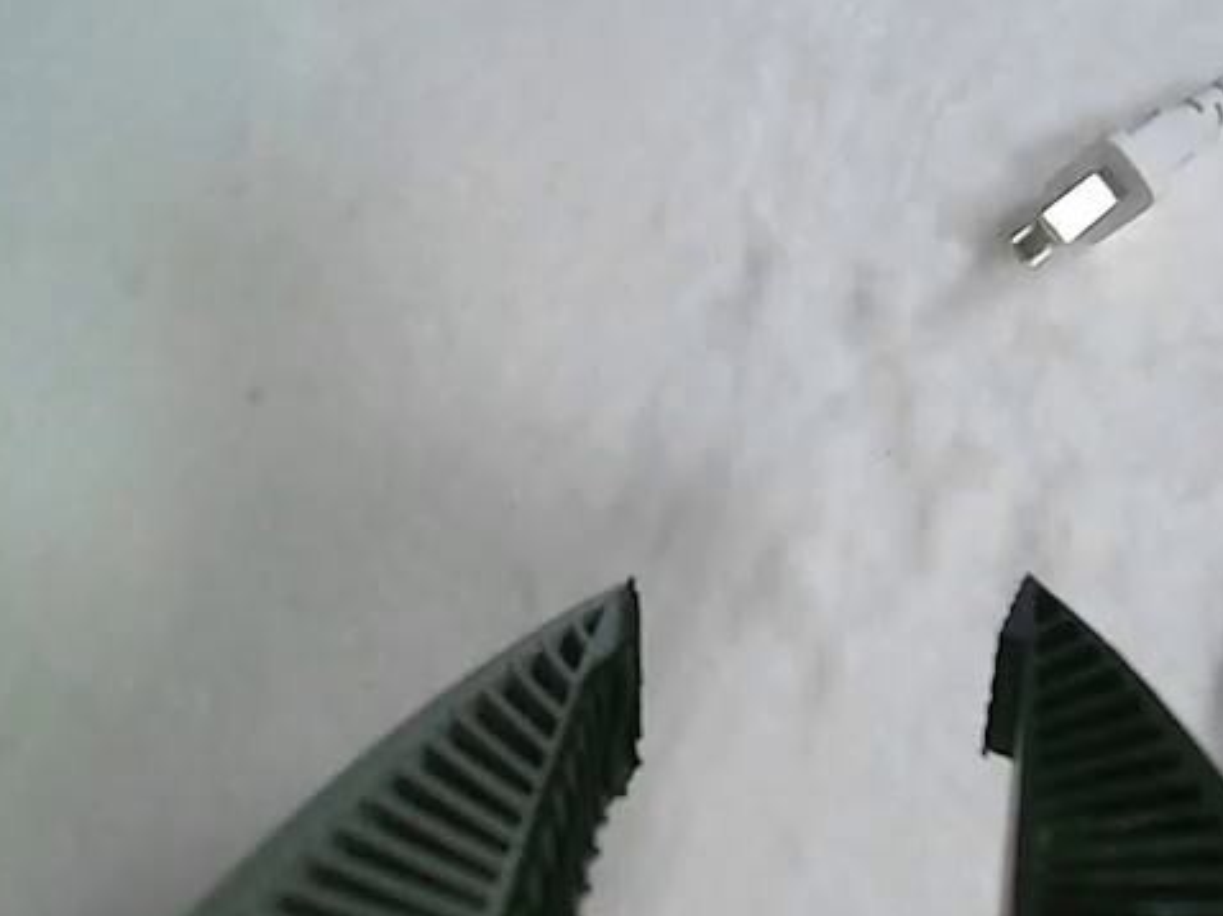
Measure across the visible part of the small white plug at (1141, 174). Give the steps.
Physical size: about 1.1 cm
Endpoints: (1111, 137), (1158, 195)
Size in the image = sqrt((1158 - 1111)^2 + (195 - 137)^2) = 75 px
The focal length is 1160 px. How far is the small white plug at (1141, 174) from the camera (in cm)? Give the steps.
Depth = focal length * physical size / size in the image = 1160 * 1.1 / 75 = 17.0 cm
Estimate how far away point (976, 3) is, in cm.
19.6
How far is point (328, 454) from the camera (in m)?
0.184
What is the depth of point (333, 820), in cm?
9.1
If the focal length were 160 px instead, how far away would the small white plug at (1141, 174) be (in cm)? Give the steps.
Depth = focal length * physical size / size in the image = 160 * 1.1 / 75 = 2.3 cm
